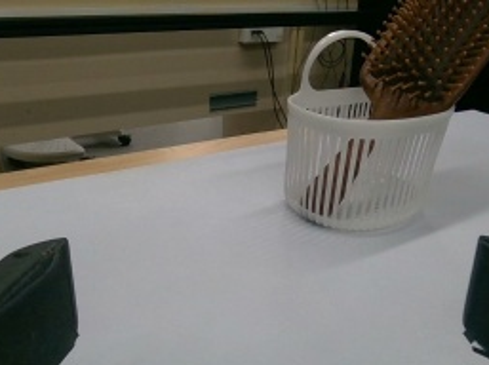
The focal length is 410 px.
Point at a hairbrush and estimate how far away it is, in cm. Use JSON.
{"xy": [438, 42], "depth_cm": 30.9}
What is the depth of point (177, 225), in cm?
34.2
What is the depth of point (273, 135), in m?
0.604
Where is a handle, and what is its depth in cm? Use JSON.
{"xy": [337, 35], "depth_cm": 33.6}
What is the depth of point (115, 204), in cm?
37.1
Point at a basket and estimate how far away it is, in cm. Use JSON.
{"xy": [360, 160], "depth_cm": 29.8}
